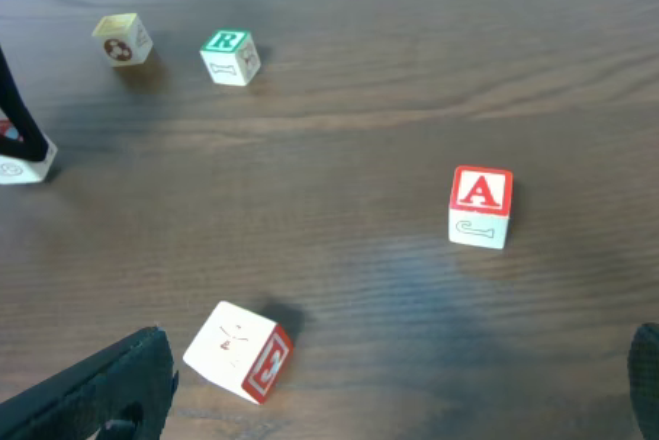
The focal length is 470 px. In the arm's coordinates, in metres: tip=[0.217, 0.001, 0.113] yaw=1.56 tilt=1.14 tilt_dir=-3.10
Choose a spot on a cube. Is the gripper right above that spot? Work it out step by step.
Cube: at (238, 353)
Spot straight below the gripper: below the picture
Error right in the picture ≈ -0.075 m
Error up in the picture ≈ 0.041 m
Picture right, in the arm's axes = (cos(yaw), sin(yaw)) = (cos(1.56), sin(1.56)) = (0.011, 1.000)
Picture up, in the arm's axes = (-sin(yaw), cos(yaw)) = (-1.000, 0.011)
Move = error right × picture right + error up × picture up = -0.075 × (0.011, 1.000) + 0.041 × (-1.000, 0.011) = (-0.042, -0.075) m
Goal = tip + move = (0.217, 0.001) + (-0.042, -0.075) = (0.175, -0.074) m
Distance to move = √((-0.042)² + (-0.075)²) = 0.086 m
Lined up (within 0.02 m)? 0.086 ≥ 0.02, so no
